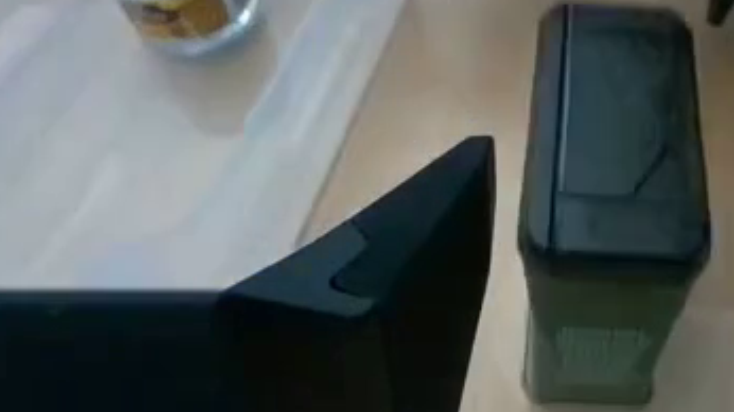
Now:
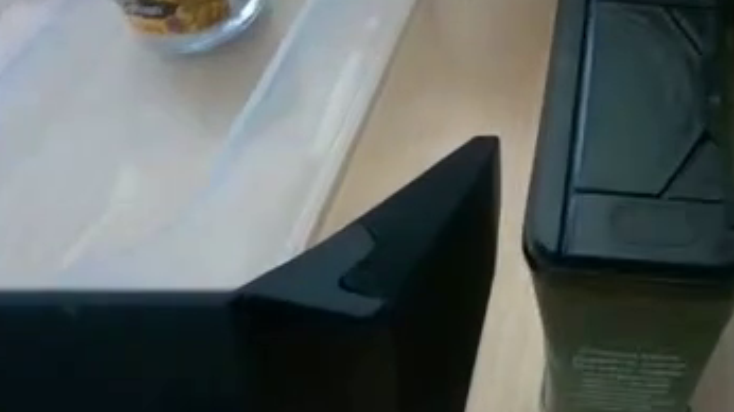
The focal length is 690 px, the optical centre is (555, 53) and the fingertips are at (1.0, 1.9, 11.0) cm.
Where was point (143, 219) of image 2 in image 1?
[147, 214]
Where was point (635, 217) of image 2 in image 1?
[610, 216]
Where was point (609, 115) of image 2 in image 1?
[586, 130]
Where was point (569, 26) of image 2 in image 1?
[550, 53]
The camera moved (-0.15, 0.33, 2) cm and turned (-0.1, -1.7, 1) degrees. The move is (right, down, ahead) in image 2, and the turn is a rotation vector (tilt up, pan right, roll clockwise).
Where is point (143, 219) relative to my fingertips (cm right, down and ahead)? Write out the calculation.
In image 1: (147, 214)
Lens distortion: small
With the camera's turn undone = (147, 214) rotated by (0.1, 1.7, -1) degrees = (177, 217)
Parallax in x = 177 - 143 = 34 px
Pixels from centre = 177 - 555 = -378 px
Depth = (focal length * move right - pixels from centre * move ahead) / parallax = (690 * (-0.15) - (-378) * 2) / 34 = (-103.5 - (-756)) / 34 = 652.5 / 34 = 19.2 cm
Right of the camera ~ -11.6 cm
Down from the camera ~ 4.7 cm
From the fingertips = (right, down, depth) - fingertips = (-11.6, 4.7, 19.2) - (1.0, 1.9, 11.0) = (-12.6, 2.8, 8.2) cm
Between the fingers? no
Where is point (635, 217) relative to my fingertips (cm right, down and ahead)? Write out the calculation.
In image 1: (610, 216)
Lens distortion: small
With the camera's turn undone = (610, 216) rotated by (0.1, 1.7, -1) degrees = (633, 214)
Parallax in y = 214 - 217 = -3 px, too small to triangulate
Depth by eye ~ 9.0 cm
Right of the camera = (x - centre x) * depth / focal length = (635 - 555) * 9.0 / 690 = 1.0 cm
Down from the camera = (y - centre y) * depth / focal length = (217 - 53) * 9.0 / 690 = 2.1 cm
From the fingertips = (right, down, depth) - fingertips = (1.0, 2.1, 9.0) - (1.0, 1.9, 11.0) = (0.0, 0.2, -2.0) cm
Between the fingers? yes
